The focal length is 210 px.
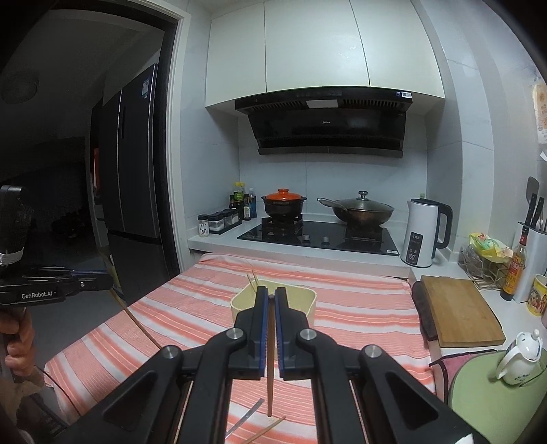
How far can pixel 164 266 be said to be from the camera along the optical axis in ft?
3.59

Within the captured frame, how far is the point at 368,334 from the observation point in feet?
1.46

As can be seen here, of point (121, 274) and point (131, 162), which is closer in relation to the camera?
point (131, 162)

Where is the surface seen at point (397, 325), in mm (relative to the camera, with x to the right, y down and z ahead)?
(340, 239, 448)

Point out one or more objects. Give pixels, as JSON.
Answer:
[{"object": "chopstick", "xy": [270, 376]}]

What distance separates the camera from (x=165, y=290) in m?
0.68

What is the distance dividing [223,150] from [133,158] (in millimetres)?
574

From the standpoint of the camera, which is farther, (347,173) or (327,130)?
(347,173)

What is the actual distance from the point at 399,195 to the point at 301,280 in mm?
879

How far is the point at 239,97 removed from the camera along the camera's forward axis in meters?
0.93

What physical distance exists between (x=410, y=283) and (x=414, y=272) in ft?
0.15

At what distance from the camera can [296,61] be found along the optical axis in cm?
75.9

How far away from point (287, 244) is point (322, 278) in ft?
0.88

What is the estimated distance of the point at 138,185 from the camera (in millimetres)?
1034

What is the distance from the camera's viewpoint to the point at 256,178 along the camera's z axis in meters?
1.44

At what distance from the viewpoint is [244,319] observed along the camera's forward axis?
0.287 feet

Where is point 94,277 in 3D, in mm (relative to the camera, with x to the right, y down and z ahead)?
(-177, 42, 154)

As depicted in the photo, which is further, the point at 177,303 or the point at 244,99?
the point at 244,99
